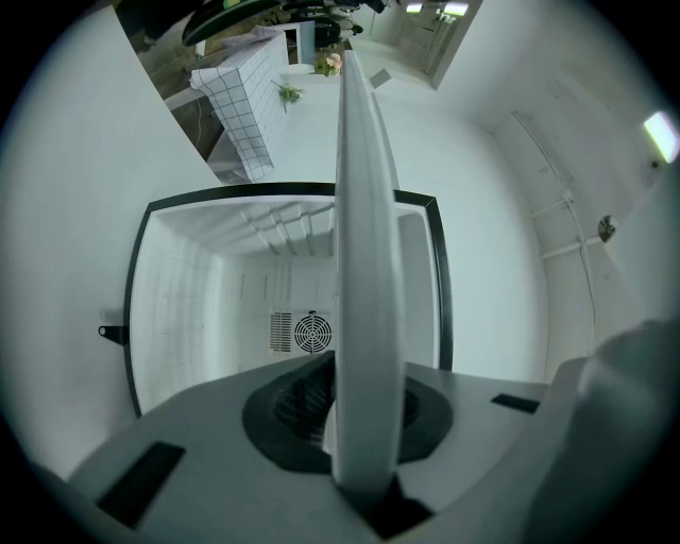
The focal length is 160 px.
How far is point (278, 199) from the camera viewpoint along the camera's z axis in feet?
0.600

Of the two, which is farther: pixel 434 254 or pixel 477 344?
pixel 477 344

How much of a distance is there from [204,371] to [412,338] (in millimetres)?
481

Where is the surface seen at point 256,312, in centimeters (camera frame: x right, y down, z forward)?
(-20.6, 9.8, 35.9)

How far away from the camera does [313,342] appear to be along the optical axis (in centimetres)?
34.6

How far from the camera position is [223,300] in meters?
0.356

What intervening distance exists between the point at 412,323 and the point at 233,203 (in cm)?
29.1

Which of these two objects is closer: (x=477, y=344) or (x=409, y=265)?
(x=409, y=265)

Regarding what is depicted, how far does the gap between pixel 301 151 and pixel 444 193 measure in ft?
2.619

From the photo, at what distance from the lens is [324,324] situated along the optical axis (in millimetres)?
357

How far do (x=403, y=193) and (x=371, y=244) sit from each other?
17.6cm

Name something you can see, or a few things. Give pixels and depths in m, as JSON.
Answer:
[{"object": "shelf", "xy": [366, 266], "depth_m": 0.068}]

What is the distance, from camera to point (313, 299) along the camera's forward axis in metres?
0.369

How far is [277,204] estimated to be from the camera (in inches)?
7.38

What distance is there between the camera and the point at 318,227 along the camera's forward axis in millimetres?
247

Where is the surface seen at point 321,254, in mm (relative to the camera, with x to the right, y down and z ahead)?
(-45, -42, 361)

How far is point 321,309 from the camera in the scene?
0.364m

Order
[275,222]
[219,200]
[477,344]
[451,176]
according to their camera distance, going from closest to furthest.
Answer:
1. [219,200]
2. [275,222]
3. [477,344]
4. [451,176]
